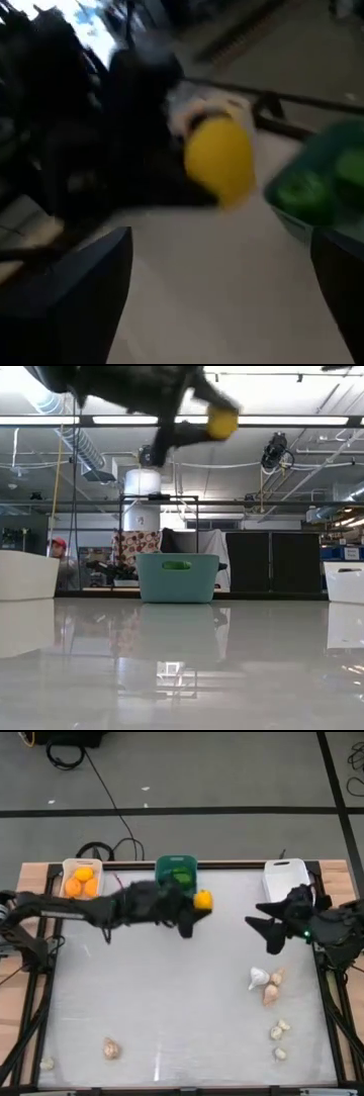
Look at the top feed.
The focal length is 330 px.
**In the approach direction, what's the distance between the fingertips and the lemon at x=220, y=157, in cm? Answer in JSON.**
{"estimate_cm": 11.3}

